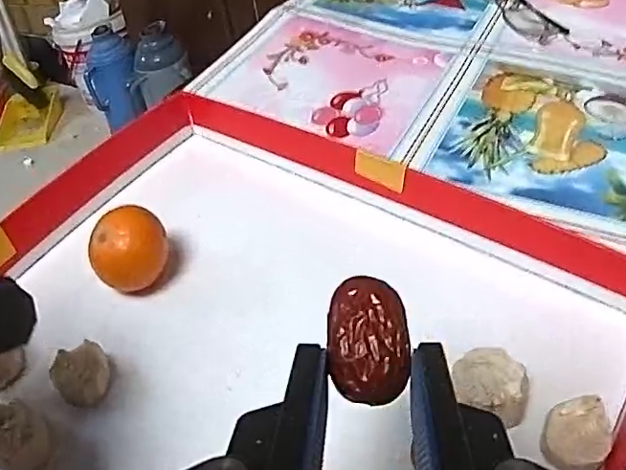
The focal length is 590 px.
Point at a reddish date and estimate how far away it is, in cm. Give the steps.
Pixel: (368, 320)
Edge pixels: (327, 340), (409, 340)
Span in the image = 409 − 327 = 82 px
True span ≈ 1.7 cm
Depth = focal length × true span / span in the image = 590 × 1.7 / 82 = 12.2 cm
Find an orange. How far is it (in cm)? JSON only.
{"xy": [128, 246], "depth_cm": 21.1}
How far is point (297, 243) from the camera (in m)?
0.243
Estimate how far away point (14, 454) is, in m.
0.161
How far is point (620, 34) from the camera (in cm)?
37.8
